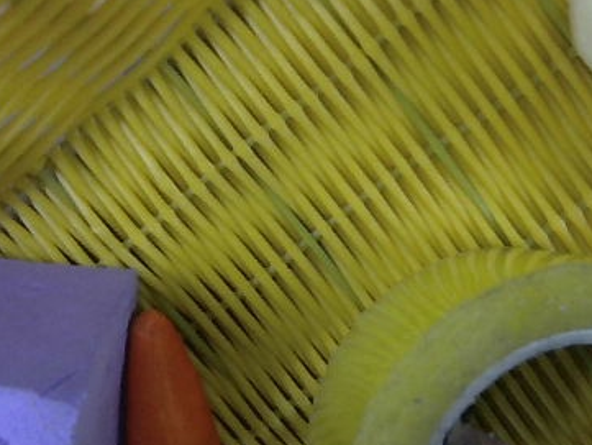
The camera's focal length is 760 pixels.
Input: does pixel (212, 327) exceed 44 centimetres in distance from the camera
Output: no
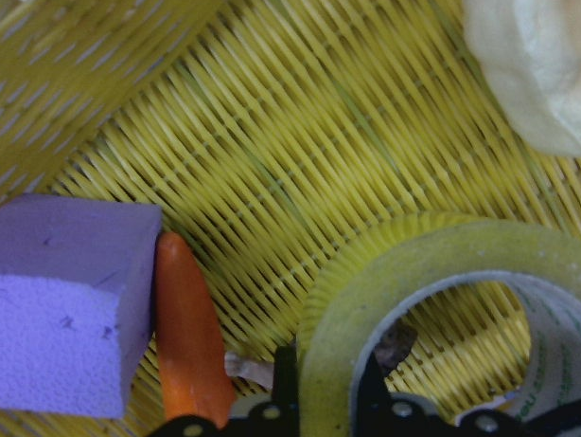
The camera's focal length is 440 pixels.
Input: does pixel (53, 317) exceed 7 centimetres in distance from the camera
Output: yes
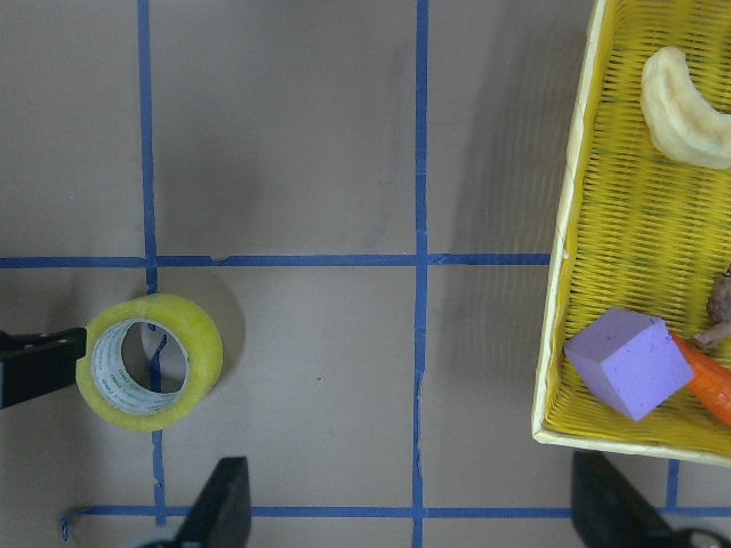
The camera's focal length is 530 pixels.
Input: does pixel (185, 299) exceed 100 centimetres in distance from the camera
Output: no
